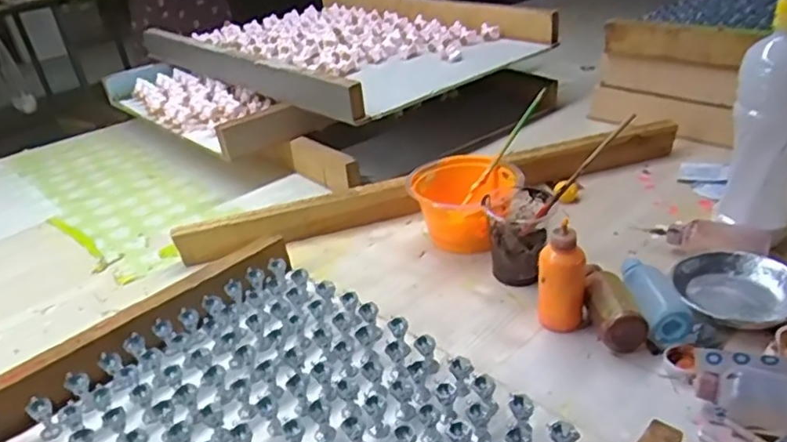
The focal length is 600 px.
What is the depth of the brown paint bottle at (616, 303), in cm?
49.4
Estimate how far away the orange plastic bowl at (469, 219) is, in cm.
62.8
